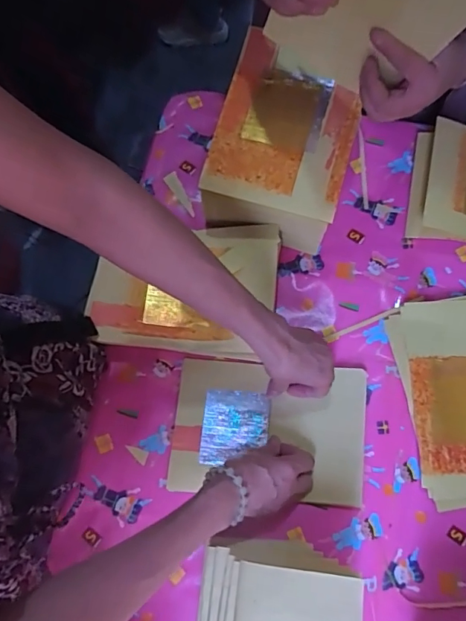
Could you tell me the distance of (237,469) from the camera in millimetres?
460

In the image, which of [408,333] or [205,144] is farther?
[205,144]

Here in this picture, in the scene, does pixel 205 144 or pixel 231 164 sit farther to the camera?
pixel 205 144

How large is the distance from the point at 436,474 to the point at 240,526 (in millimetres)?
239

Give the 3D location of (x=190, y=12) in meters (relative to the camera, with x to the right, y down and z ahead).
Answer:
(-0.128, -0.962, 1.565)

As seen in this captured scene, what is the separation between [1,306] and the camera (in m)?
0.465

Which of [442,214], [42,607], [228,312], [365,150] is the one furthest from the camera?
[365,150]

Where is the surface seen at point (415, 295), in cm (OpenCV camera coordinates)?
(24.4, -1.9, 59.7)

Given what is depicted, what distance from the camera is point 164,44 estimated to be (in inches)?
67.18

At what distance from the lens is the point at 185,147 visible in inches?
26.87

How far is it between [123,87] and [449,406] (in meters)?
1.779

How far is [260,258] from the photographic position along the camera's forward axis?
0.589 m

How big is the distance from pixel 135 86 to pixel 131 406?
5.297 ft

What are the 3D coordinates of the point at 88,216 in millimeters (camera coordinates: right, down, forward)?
(-104, -68, 353)

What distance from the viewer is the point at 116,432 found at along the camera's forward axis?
58.3 cm

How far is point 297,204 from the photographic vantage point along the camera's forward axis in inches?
21.08

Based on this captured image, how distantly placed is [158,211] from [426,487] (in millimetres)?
431

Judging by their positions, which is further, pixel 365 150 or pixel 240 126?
pixel 365 150

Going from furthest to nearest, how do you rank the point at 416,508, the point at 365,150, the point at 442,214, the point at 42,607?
the point at 365,150, the point at 442,214, the point at 416,508, the point at 42,607

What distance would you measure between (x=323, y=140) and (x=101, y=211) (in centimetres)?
31.2

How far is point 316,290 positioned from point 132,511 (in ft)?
1.170

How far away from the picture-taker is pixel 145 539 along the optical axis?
0.393 metres

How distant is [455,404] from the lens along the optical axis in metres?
0.545
